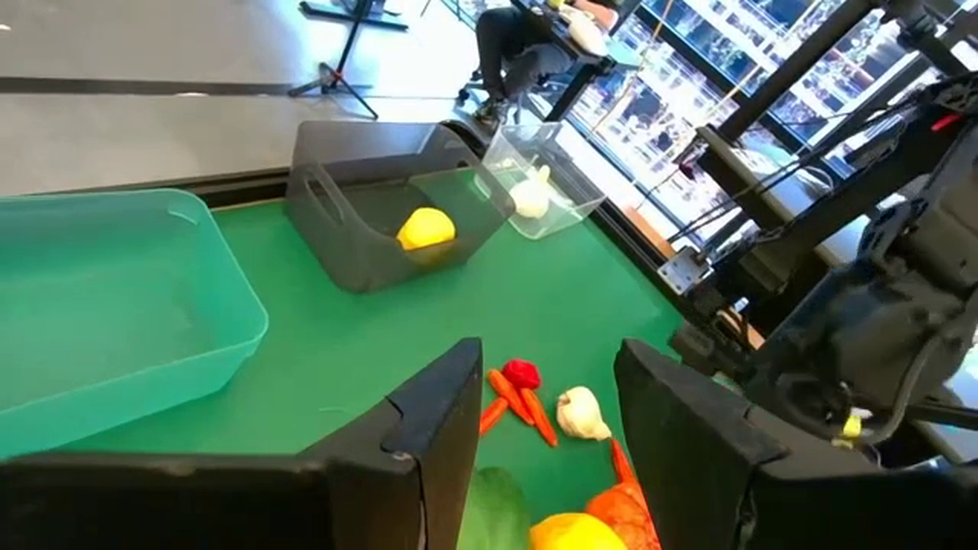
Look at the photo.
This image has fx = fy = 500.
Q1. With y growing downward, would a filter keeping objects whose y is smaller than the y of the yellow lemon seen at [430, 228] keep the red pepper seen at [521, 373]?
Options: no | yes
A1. no

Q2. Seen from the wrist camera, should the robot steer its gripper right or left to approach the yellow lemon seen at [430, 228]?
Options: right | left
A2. left

